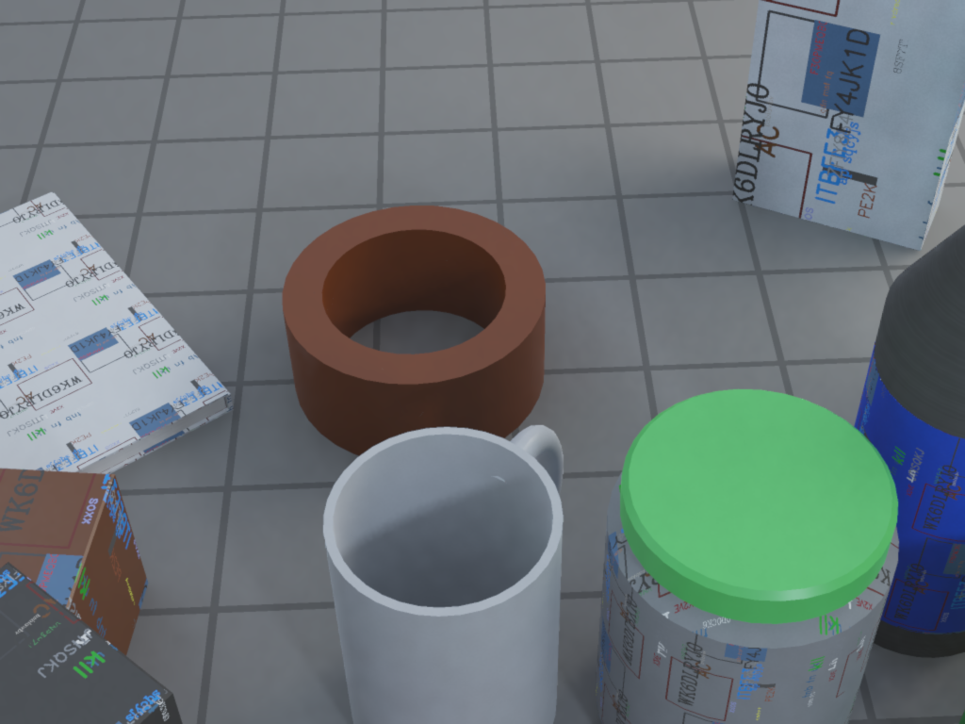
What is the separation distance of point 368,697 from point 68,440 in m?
0.197

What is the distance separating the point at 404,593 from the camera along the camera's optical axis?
0.520 metres

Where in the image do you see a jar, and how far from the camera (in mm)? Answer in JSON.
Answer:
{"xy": [744, 565], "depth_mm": 407}

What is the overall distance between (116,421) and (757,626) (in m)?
0.301

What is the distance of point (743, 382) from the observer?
623 mm

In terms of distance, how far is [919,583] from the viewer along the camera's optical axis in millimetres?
496

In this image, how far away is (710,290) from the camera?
0.664m

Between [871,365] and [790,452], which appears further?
[871,365]

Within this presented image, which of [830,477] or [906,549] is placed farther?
[906,549]

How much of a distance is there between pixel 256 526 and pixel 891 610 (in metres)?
0.243

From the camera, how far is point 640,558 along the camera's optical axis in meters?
0.423

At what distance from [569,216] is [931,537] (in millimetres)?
280

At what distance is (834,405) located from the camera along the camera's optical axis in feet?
2.011

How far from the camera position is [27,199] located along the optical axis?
0.720 m

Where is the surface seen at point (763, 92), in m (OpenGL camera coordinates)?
(0.128, 0.123, -0.660)

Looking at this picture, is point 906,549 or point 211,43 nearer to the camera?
point 906,549

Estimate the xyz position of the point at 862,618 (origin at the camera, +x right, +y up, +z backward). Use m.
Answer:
(0.110, -0.074, -0.418)

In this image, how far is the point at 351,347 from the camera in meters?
0.574
